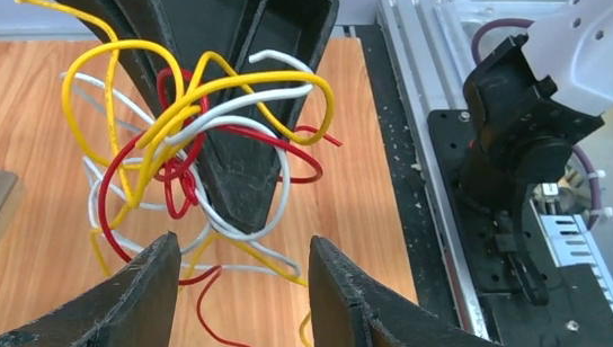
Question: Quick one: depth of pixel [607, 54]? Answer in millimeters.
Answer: 319 millimeters.

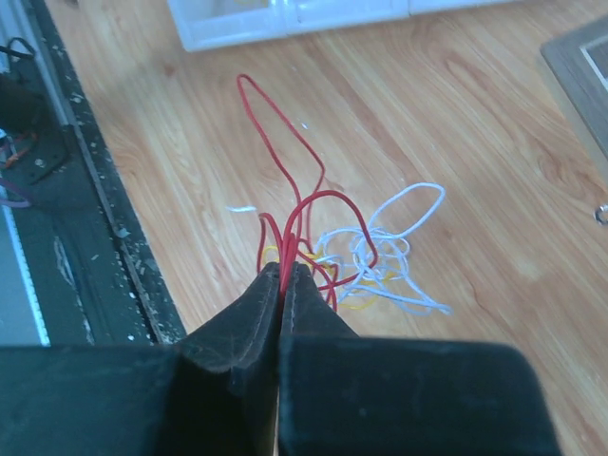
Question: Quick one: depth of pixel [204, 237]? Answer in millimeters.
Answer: 423 millimeters.

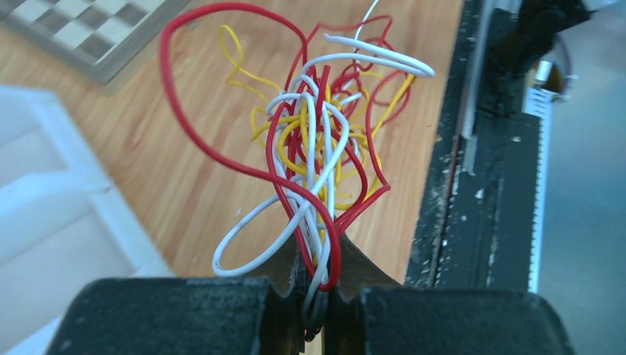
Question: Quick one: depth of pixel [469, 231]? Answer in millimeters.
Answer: 407 millimeters.

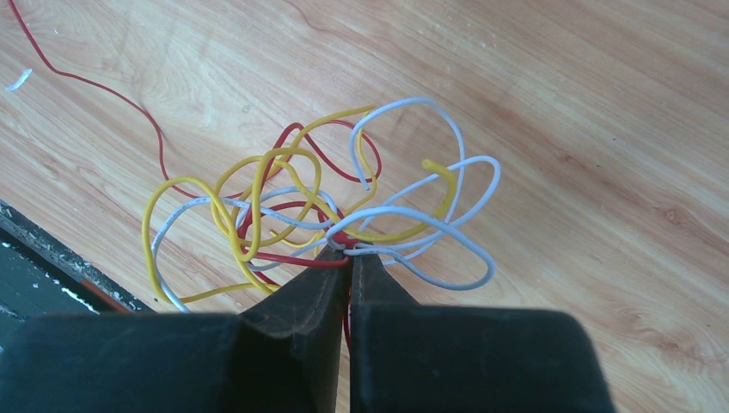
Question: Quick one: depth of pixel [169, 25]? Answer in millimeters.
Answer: 223 millimeters.

